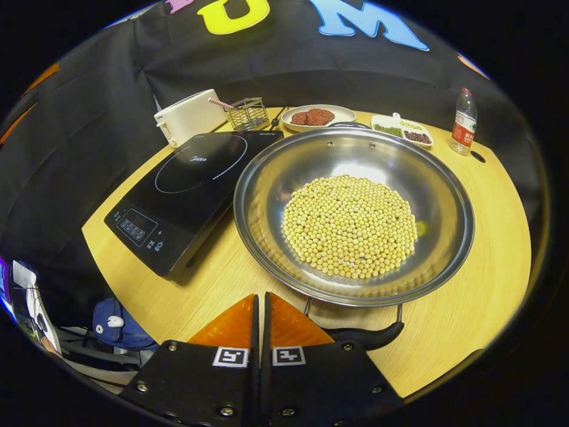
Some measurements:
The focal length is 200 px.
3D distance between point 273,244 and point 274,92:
0.66m
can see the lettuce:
No
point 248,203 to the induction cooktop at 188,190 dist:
0.12m
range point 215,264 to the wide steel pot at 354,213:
0.19m
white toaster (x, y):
188,115
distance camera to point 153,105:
0.64m
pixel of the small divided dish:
404,129
